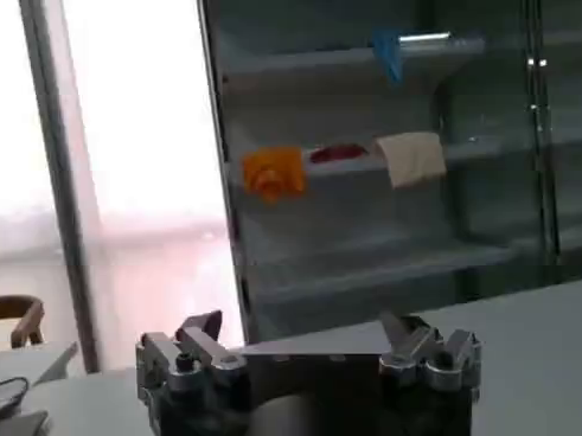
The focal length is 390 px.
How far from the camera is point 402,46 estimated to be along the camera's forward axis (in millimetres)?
1275

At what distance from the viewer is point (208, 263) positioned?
1.728 m

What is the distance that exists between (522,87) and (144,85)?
145.2 centimetres

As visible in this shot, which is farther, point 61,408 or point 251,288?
point 251,288

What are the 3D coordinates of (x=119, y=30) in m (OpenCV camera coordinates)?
(-0.721, -0.787, 1.615)

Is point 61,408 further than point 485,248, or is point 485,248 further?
point 485,248

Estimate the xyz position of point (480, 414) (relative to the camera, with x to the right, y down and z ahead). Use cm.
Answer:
(19.0, 19.6, 39.2)

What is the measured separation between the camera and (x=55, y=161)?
5.291 feet

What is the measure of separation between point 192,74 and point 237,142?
39.7 cm

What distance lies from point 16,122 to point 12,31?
370mm

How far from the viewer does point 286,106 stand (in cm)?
156.4

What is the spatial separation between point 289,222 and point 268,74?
0.572 m

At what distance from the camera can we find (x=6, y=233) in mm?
1626

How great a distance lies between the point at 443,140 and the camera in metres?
1.647

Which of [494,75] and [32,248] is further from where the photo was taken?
[32,248]

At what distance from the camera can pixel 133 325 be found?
1713 millimetres

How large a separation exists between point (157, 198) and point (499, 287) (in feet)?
4.809

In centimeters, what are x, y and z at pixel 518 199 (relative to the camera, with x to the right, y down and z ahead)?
(96.1, -7.7, 167.7)

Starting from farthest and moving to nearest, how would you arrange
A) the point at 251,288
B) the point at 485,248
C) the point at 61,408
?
the point at 485,248 → the point at 251,288 → the point at 61,408

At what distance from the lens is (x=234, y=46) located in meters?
1.527

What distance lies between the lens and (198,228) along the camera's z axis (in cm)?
171.3

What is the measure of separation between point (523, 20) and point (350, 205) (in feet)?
2.677

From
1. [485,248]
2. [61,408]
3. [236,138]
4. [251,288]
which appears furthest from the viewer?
[236,138]
